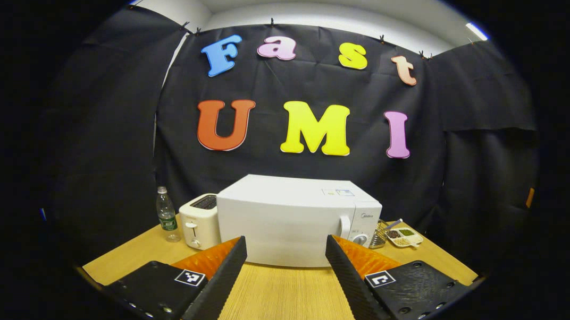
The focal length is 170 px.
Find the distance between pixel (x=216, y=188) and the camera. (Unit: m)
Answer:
0.778 m
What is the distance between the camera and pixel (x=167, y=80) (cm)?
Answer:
67.9 cm
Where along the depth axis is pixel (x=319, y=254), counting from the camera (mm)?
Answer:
366 mm
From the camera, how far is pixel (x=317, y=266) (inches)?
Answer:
14.7 in
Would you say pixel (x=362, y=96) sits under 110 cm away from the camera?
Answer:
yes
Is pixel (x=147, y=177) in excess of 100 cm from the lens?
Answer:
no
